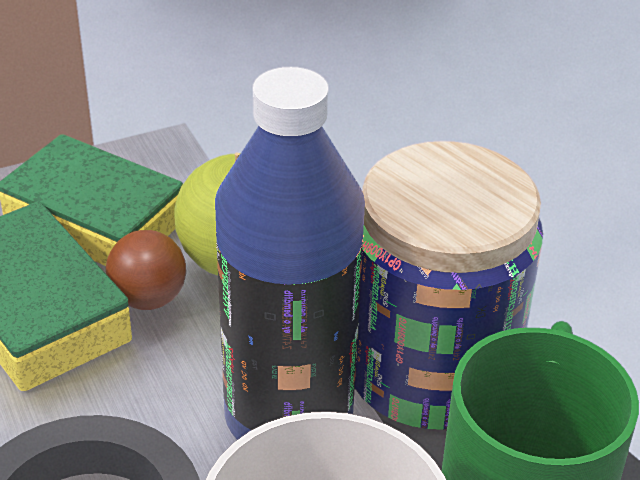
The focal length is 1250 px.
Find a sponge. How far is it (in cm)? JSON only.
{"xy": [93, 194], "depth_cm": 70.4}
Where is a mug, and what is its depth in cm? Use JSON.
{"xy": [539, 409], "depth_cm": 55.5}
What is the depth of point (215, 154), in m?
2.072
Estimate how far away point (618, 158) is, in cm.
208.6
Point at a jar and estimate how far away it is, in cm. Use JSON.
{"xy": [440, 271], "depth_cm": 54.8}
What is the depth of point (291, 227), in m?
0.511
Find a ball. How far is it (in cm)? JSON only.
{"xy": [147, 268], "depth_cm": 64.8}
